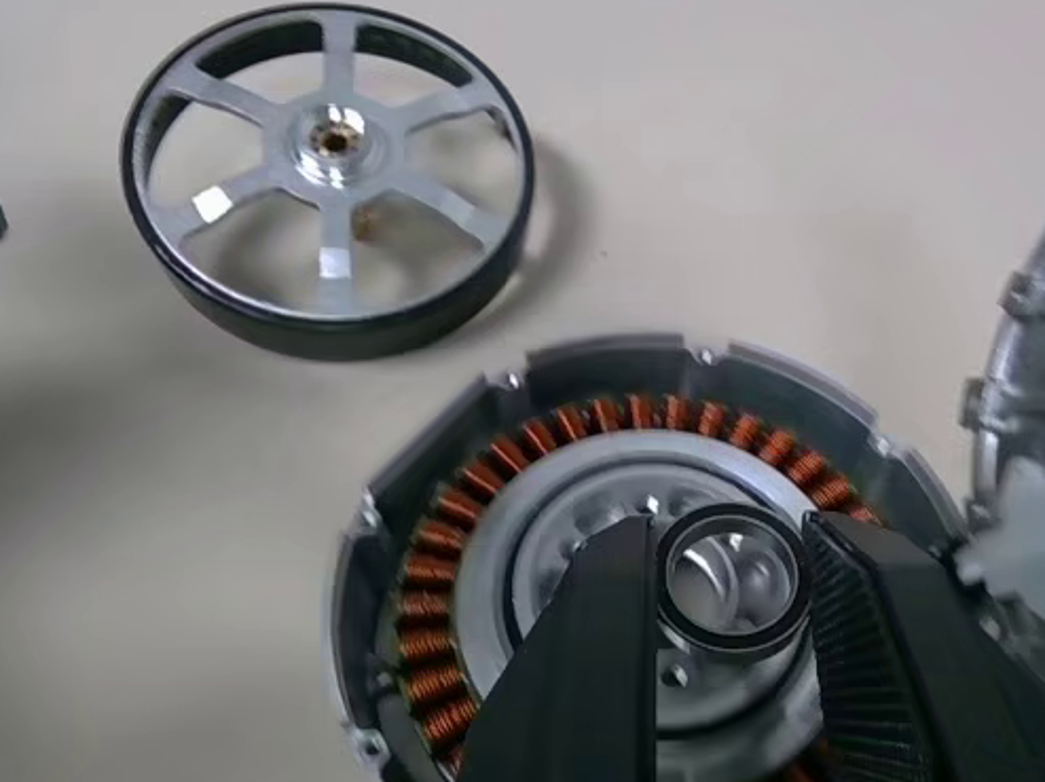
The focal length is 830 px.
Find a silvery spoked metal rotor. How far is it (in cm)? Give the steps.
Pixel: (333, 144)
Opposite edges: (125, 182), (532, 182)
Size in pixels = 532 - 125 = 407 px
Actual size ~ 8.1 cm
Depth = focal length * actual size / size in pixels = 830 * 8.1 / 407 = 16.5 cm
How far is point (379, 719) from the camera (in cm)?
11.1
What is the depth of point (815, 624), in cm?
9.7
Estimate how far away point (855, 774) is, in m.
0.077
